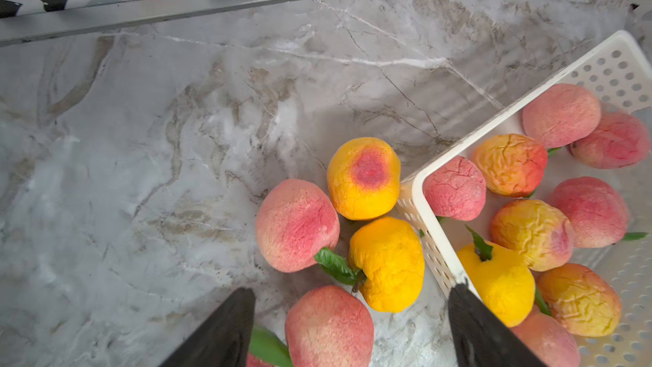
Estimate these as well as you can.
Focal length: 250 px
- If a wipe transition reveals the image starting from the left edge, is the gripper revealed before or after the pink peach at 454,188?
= before
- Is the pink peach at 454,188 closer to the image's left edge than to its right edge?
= no
